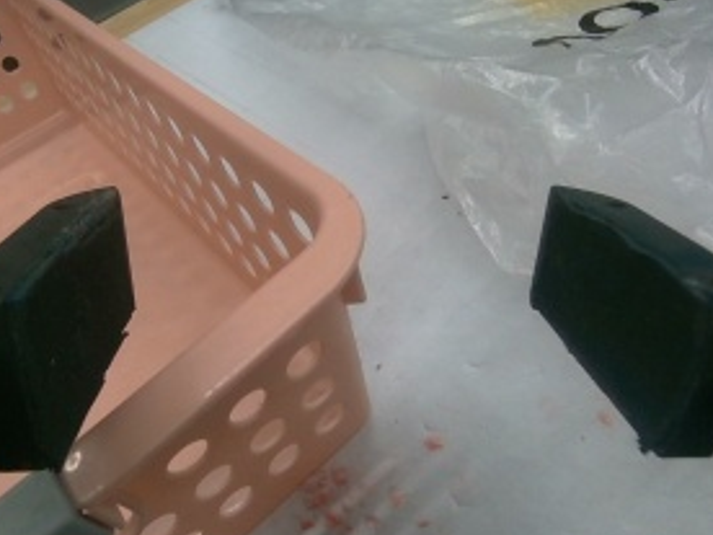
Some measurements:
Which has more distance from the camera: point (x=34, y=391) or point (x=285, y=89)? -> Probably point (x=285, y=89).
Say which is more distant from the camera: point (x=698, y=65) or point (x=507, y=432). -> Point (x=698, y=65) is the more distant one.
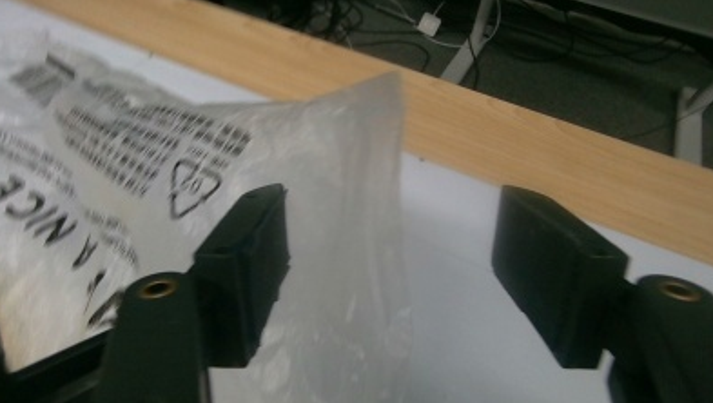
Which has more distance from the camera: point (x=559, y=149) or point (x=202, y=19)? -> Probably point (x=202, y=19).
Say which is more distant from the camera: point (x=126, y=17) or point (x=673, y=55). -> Point (x=673, y=55) is the more distant one.
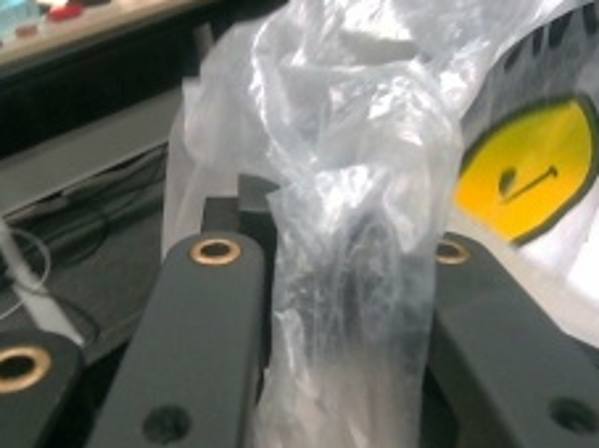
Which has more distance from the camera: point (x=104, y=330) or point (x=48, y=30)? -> Probably point (x=104, y=330).
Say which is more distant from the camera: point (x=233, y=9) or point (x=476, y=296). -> Point (x=233, y=9) is the more distant one.
